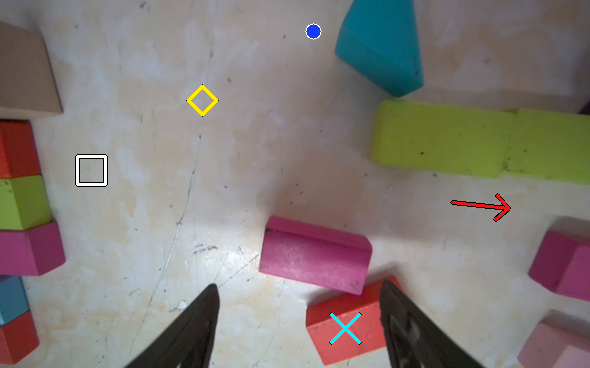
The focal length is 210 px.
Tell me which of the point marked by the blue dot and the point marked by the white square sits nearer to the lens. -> the point marked by the blue dot
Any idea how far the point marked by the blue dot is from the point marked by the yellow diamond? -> 71 mm
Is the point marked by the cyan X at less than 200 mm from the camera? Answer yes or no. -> yes
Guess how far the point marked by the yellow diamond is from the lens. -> 119 mm
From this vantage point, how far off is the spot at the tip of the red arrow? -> 117 mm
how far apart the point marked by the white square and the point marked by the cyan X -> 181 mm
